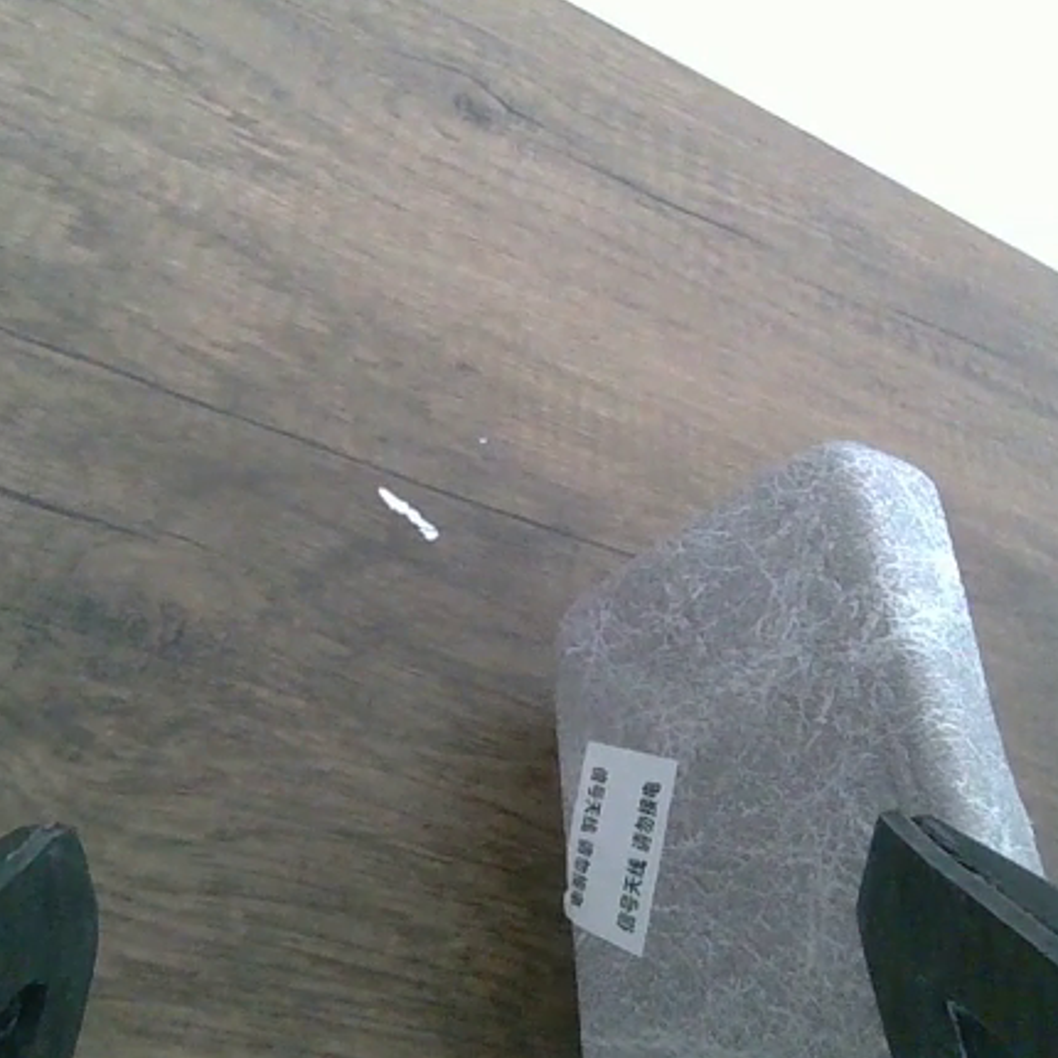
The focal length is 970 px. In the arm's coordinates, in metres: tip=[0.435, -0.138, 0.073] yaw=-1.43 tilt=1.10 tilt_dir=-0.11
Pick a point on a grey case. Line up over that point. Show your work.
Grey case: pixel (788, 648)
Where the gripper would land: (299, 979)
Offset right in the picture ≈ 0.036 m
Offset up in the picture ≈ 0.028 m
Picture right, in the arm's axes = (cos(yaw), sin(yaw)) = (cos(-1.43), sin(-1.43)) = (0.140, -0.990)
Picture up, in the arm's axes = (-sin(yaw), cos(yaw)) = (0.990, 0.140)
Move = offset right * picture right + offset up * picture up = 0.036 * (0.140, -0.990) + 0.028 * (0.990, 0.140) = (0.033, -0.032) m
Goal = tip + move = (0.435, -0.138) + (0.033, -0.032) = (0.468, -0.170) m
Distance to move = sqrt(0.033^2 + (-0.032)^2) = 0.046 m
Lined up to begin with (within 0.02 m)? 0.046 >= 0.02, so no
